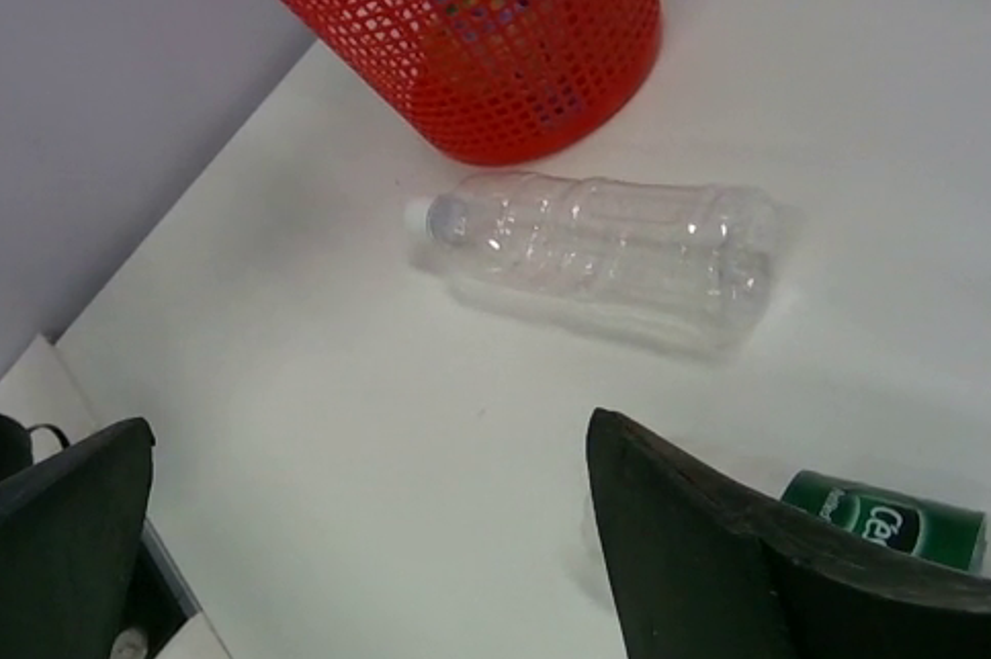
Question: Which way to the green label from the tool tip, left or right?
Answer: Right

